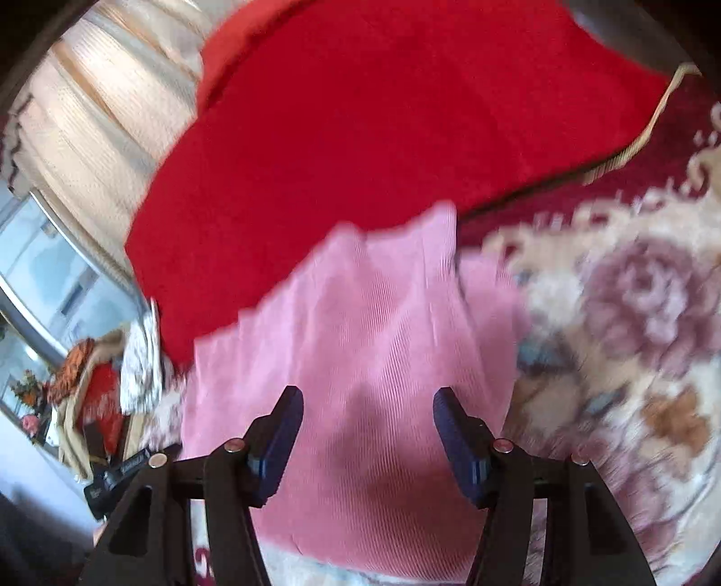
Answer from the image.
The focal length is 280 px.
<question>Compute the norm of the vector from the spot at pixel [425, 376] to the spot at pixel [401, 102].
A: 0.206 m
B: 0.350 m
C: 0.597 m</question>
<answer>B: 0.350 m</answer>
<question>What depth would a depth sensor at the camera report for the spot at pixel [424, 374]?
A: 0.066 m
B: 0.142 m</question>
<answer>B: 0.142 m</answer>
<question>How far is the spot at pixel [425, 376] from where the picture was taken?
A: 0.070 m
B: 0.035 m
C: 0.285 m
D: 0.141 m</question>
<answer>D: 0.141 m</answer>
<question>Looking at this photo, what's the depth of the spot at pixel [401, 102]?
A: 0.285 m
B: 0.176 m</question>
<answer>A: 0.285 m</answer>
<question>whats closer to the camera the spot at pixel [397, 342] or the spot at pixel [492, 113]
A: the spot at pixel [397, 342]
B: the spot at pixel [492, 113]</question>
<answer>A: the spot at pixel [397, 342]</answer>
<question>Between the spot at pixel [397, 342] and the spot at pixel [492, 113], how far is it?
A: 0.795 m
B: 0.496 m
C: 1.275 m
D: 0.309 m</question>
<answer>D: 0.309 m</answer>
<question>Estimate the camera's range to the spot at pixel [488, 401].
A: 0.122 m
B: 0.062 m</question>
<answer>A: 0.122 m</answer>
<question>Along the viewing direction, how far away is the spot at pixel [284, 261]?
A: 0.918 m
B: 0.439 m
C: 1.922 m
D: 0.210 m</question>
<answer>B: 0.439 m</answer>
